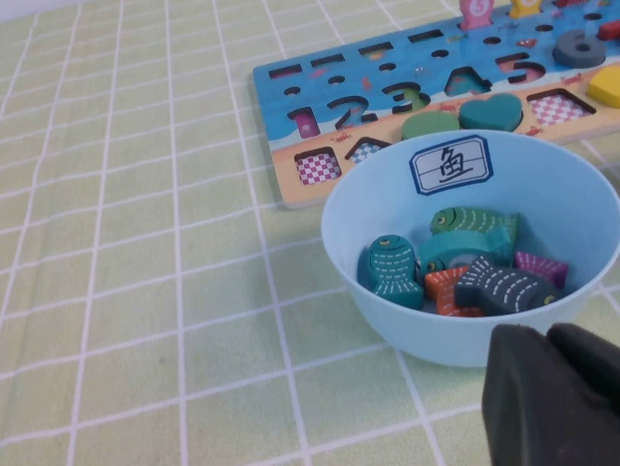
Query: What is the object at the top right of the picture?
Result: A shape and number puzzle board.
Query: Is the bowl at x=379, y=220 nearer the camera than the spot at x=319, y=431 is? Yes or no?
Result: no
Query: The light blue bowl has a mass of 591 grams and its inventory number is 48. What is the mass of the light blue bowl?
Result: The light blue bowl has a mass of 591 grams.
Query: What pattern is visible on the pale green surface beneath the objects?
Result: The surface is marked with a grid of white lines.
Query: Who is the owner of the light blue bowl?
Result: The owner of the bowl cannot be determined from the photo.
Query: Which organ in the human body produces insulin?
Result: The pancreas.
